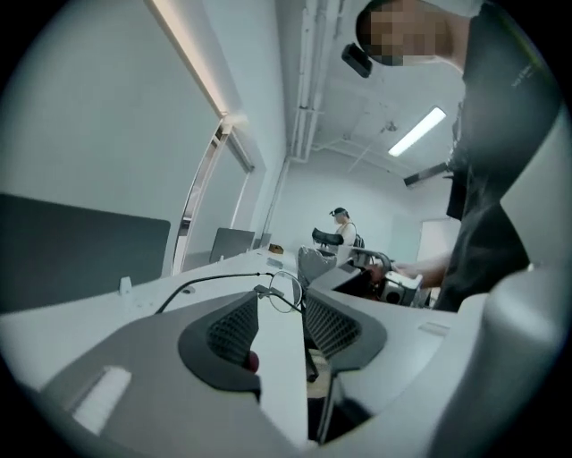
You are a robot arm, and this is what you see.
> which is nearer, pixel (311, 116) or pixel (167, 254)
pixel (167, 254)
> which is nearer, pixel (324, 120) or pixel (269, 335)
pixel (269, 335)
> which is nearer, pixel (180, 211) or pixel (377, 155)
pixel (180, 211)
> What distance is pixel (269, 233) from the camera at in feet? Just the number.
7.8
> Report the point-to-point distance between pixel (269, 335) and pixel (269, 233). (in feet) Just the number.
6.8
